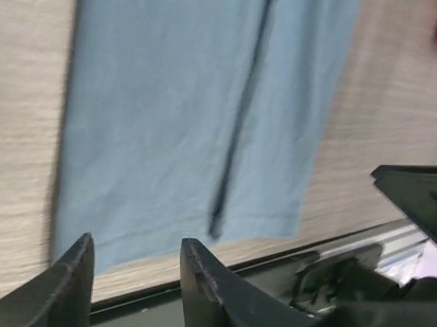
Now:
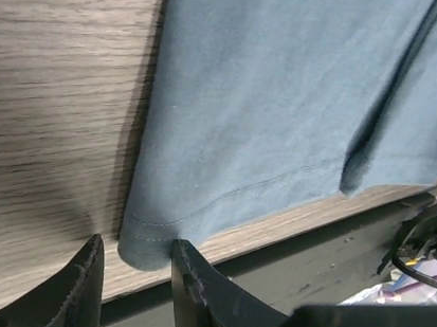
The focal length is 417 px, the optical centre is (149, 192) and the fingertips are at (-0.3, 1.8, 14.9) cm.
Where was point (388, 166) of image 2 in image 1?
[249, 223]
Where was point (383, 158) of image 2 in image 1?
[241, 217]
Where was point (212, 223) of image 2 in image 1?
[112, 257]
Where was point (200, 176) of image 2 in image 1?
[97, 224]
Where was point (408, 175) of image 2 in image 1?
[271, 230]
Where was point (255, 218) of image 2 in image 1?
[146, 257]
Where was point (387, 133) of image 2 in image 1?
[233, 198]
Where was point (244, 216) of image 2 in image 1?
[137, 254]
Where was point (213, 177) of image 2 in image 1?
[106, 224]
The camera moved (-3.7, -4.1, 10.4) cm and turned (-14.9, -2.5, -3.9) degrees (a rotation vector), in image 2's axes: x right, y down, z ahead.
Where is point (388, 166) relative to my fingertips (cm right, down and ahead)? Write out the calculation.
In image 1: (249, 223)
Lens distortion: small
Without the rotation = (249, 223) rotated by (14.9, 2.5, 3.9) degrees = (271, 121)
Disparity in x = 271 - 388 = -117 px
Pixels from centre = 271 - 149 = 122 px
Depth = (focal length · move right - pixels from centre · move ahead) / disparity = (417 · (-3.7) - 122 · 10.4) / (-117) = (-1542.9 - 1268.8) / (-117) = -2811.7 / (-117) = 24.0 cm
Right of the camera ≈ 14.0 cm
Down from the camera ≈ -1.5 cm
Offset = (right, down, depth) - fingertips = (14.0, -1.5, 24.0) - (-0.3, 1.8, 14.9) = (14.3, -3.3, 9.1) cm
Between the fingers? no
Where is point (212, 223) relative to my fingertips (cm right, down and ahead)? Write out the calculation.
In image 1: (112, 257)
Lens distortion: small
Without the rotation = (112, 257) rotated by (14.9, 2.5, 3.9) degrees = (130, 146)
Disparity in x = 130 - 212 = -82 px
Pixels from centre = 130 - 149 = -19 px
Depth = (focal length · move right - pixels from centre · move ahead) / disparity = (417 · (-3.7) - (-19) · 10.4) / (-82) = (-1542.9 - (-197.6)) / (-82) = -1345.3 / (-82) = 16.4 cm
Right of the camera = (x - centre x) · depth / focal length = (212 - 149) · 16.4 / 417 = 2.5 cm
Down from the camera = (y - centre y) · depth / focal length = (223 - 192) · 16.4 / 417 = 1.2 cm
Offset = (right, down, depth) - fingertips = (2.5, 1.2, 16.4) - (-0.3, 1.8, 14.9) = (2.8, -0.6, 1.5) cm
Between the fingers? maybe
